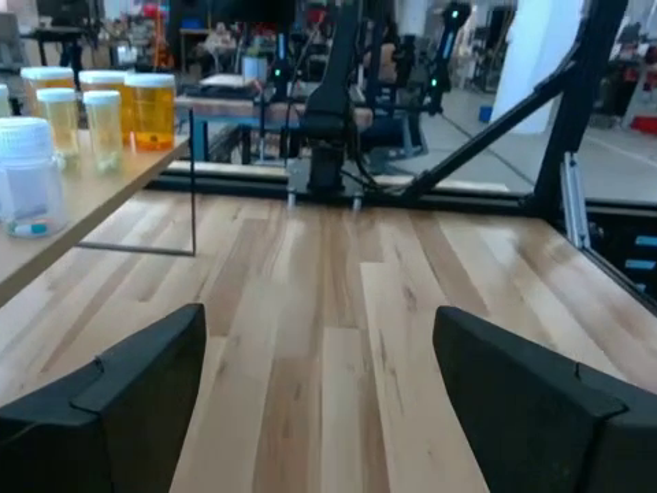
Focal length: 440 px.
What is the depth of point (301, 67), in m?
1.796
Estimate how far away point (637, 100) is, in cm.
446.0
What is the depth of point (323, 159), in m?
0.710
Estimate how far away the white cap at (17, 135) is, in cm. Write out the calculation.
Physical span ≈ 2.6 cm
Endpoints: (16, 117), (20, 164)
Span in the image = √((20 − 16)² + (164 − 117)²) = 47 px
Depth = focal length × physical span / span in the image = 440 × 2.6 / 47 = 24.3 cm
